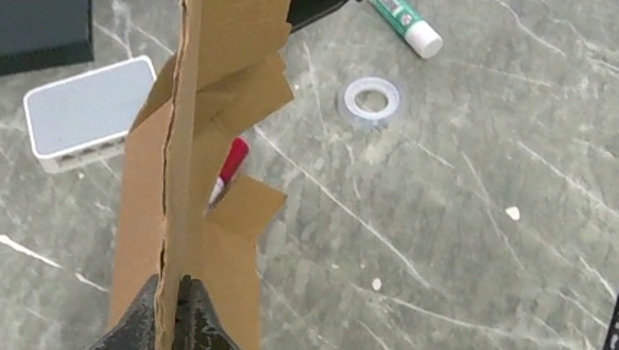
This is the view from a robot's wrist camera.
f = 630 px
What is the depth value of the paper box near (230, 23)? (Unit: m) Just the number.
0.247
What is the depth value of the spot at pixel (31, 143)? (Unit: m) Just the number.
0.463
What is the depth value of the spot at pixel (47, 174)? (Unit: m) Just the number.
0.448
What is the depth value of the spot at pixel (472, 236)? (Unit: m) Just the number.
0.433
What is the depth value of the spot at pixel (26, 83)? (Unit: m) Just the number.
0.495
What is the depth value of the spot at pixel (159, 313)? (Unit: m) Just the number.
0.108
